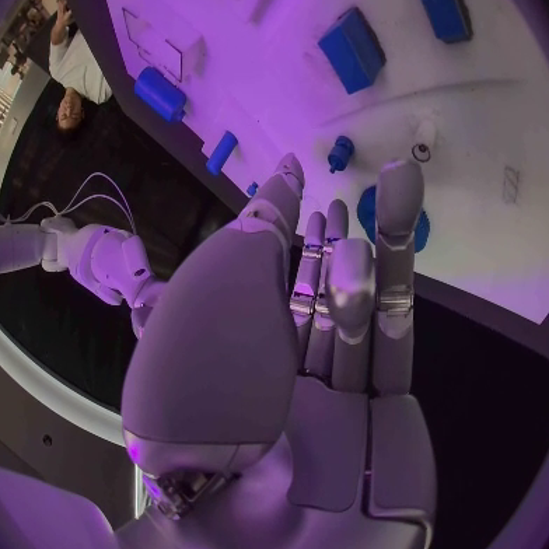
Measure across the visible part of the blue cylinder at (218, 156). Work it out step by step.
Physical size ≈ 3.8 cm
Opposite edges: (210, 171), (232, 135)
Apparent size = √((232 − 210)² + (171 − 135)²) = 42 px
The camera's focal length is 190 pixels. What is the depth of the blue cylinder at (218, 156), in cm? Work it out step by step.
Distance from the camera = focal length × physical size / apparent size = 190 × 3.8 / 42 = 17.2 cm
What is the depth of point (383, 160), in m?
0.11
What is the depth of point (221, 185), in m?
0.56
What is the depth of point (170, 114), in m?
0.18
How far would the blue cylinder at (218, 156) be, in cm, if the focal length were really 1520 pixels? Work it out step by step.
Distance from the camera = focal length × physical size / apparent size = 1520 × 3.8 / 42 = 137.5 cm
